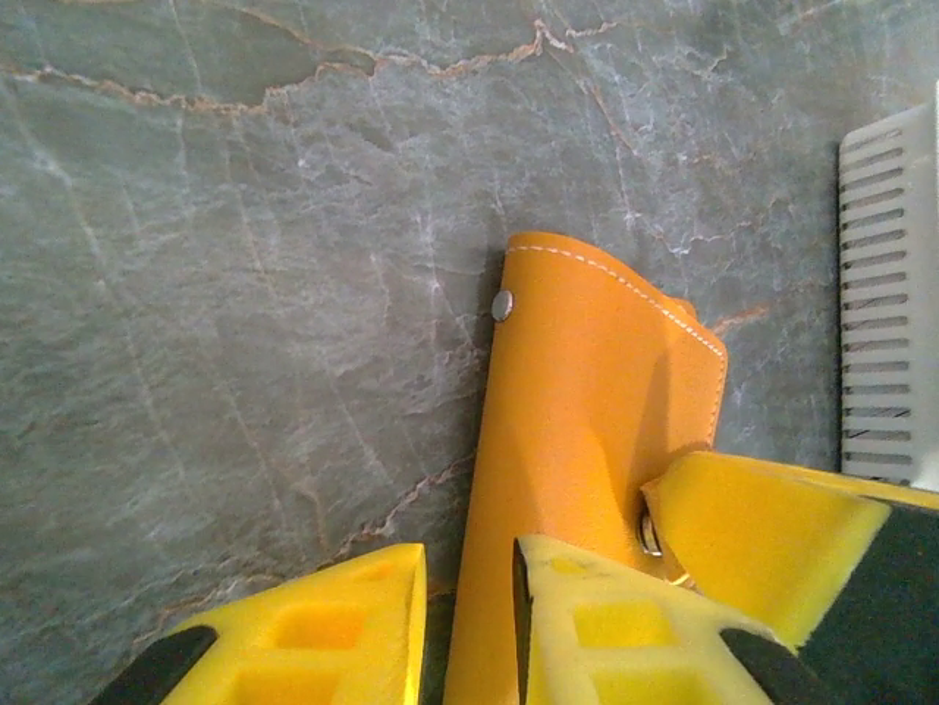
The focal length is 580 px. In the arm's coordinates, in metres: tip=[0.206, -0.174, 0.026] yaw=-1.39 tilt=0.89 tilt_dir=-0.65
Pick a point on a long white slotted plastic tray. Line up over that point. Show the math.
Long white slotted plastic tray: pixel (888, 231)
Spot straight below the gripper: (402, 547)
Offset right in the image ≈ 0.237 m
Offset up in the image ≈ 0.101 m
Image right, in the arm's axes = (cos(yaw), sin(yaw)) = (cos(-1.39), sin(-1.39)) = (0.180, -0.984)
Image up, in the arm's axes = (-sin(yaw), cos(yaw)) = (0.984, 0.180)
Move = offset right · image right + offset up · image up = 0.237 · (0.180, -0.984) + 0.101 · (0.984, 0.180) = (0.142, -0.215) m
New position = tip + move = (0.206, -0.174) + (0.142, -0.215) = (0.348, -0.389) m
Length of the move = √(0.142² + (-0.215)²) = 0.258 m
Lined up already (within 0.02 m)? 0.258 ≥ 0.02, so no
